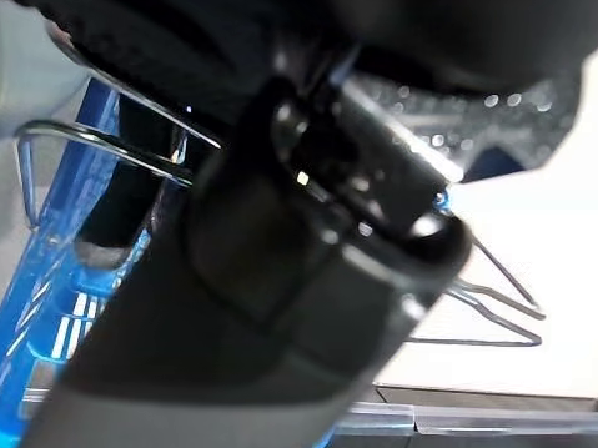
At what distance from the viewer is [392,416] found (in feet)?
2.168

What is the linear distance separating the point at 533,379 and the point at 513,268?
368mm

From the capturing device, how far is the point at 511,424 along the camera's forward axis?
0.771 metres

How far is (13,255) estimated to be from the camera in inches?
19.92

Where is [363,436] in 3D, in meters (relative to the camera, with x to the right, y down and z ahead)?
(0.111, 0.365, 0.617)

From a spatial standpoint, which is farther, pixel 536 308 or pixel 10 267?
pixel 536 308

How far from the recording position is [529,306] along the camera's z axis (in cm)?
87.7

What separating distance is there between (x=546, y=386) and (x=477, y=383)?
261mm

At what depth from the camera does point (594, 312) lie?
3.197ft

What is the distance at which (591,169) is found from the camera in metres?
0.828

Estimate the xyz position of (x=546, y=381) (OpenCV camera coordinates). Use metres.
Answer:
(0.663, 0.423, 0.986)

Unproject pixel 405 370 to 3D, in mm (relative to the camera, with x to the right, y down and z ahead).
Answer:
(230, 319, 797)

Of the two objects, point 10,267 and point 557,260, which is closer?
point 10,267

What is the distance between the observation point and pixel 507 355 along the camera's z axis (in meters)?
0.900

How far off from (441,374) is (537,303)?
288 millimetres

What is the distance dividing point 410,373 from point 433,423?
12.7 centimetres

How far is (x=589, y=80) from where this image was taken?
0.764 meters

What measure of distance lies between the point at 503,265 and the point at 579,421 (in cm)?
45.9

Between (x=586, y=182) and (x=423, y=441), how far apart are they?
0.647m

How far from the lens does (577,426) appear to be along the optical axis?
2.805 ft
